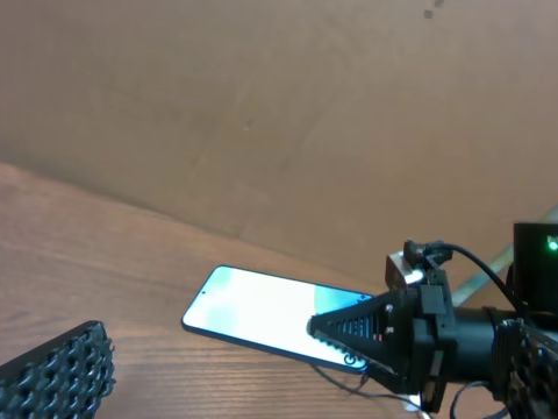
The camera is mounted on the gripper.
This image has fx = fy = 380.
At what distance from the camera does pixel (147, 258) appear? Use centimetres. 59.5
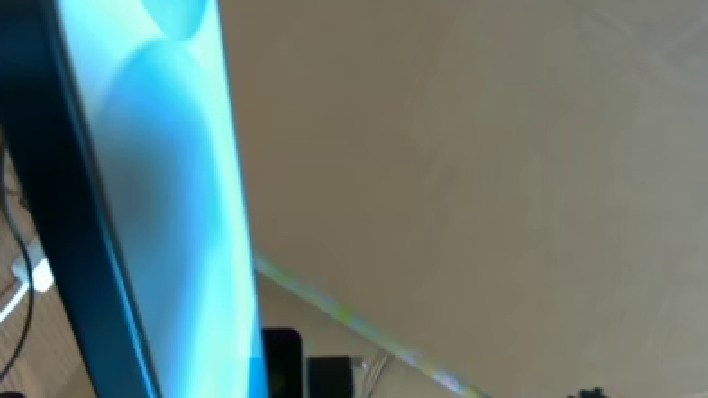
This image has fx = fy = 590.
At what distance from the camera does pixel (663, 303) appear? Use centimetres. 66.6
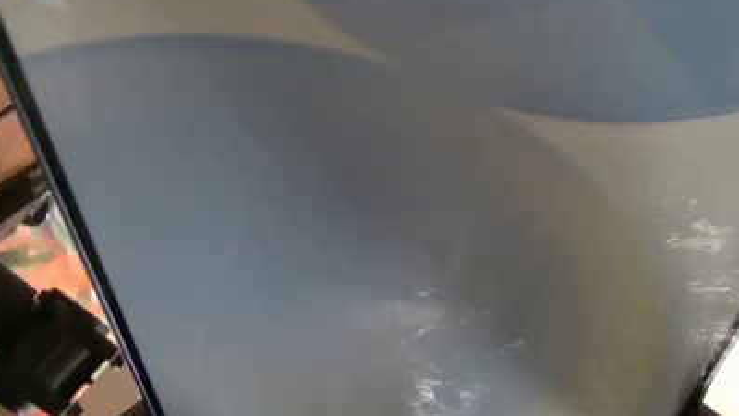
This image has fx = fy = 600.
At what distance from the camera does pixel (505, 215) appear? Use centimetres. 6.6
